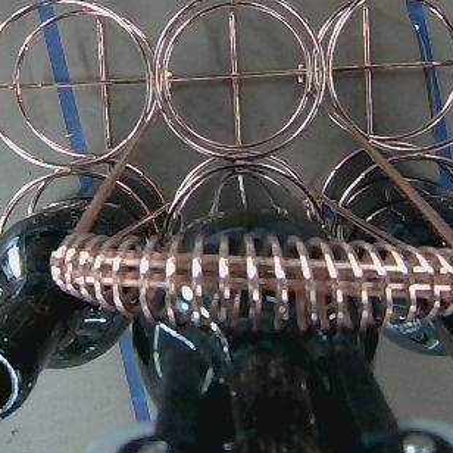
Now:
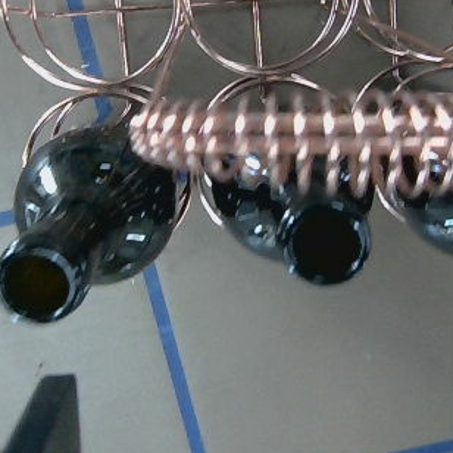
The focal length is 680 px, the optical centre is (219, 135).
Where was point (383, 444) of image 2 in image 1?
out of view
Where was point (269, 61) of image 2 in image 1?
[247, 137]
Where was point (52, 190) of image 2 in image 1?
[17, 273]
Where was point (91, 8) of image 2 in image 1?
[77, 80]
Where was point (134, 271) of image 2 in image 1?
[99, 352]
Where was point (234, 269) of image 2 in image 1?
hidden
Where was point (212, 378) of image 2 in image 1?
hidden
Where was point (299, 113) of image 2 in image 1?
[202, 257]
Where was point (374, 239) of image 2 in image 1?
hidden
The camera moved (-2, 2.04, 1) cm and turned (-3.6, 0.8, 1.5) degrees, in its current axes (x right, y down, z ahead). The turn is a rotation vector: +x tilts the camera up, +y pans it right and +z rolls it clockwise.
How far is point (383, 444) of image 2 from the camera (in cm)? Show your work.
In image 1: out of view, so can't triangulate
Estimated depth ~ 48.6 cm
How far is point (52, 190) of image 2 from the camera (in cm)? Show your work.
In image 1: (17, 273)
Lens distortion: small
With the camera's turn undone = (17, 273) rotated by (3.6, -0.8, -1.5) degrees = (12, 235)
Disparity in y = 235 - 190 = 45 px
Pixels from centre = 235 - 135 = 100 px
Depth = (focal length * move down - pixels from centre * move ahead) / disparity = (680 * 2.04 - 100 * 1) / 45 = (1387.2 - 100) / 45 = 1287.2 / 45 = 28.6 cm
